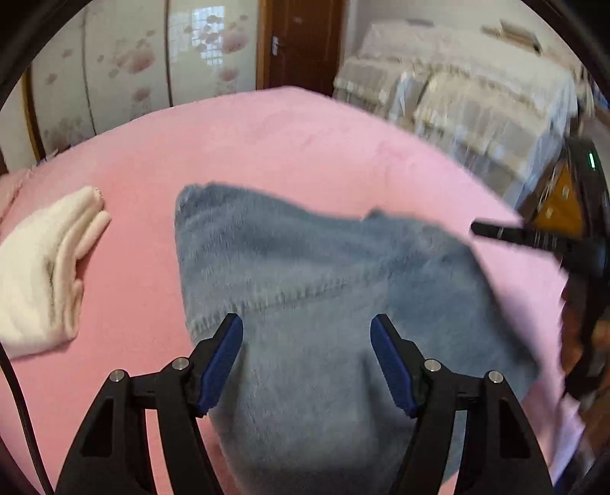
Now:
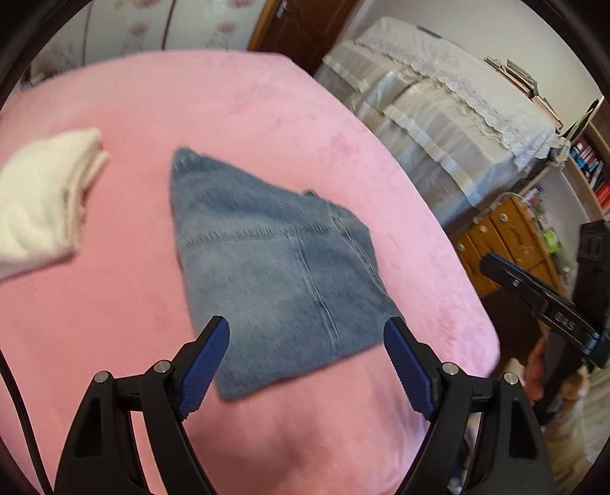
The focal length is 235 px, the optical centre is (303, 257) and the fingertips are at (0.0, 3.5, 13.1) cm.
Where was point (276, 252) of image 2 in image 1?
[357, 311]
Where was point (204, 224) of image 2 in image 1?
[222, 285]
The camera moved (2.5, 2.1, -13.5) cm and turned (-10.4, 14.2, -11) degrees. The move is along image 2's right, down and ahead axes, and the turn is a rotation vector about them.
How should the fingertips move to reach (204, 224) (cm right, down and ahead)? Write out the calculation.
Match in image 1: (222, 285)
Lens distortion: too large to triangulate
Depth by eye ≈ 29.9 cm
Right of the camera ≈ -13.4 cm
Down from the camera ≈ -4.6 cm
Offset = (right, down, depth) − fingertips = (-13.4, -4.6, 29.9) − (0.0, 3.5, 13.1) = (-13.4, -8.1, 16.8) cm
If I closed now, would that point be between the fingertips? no
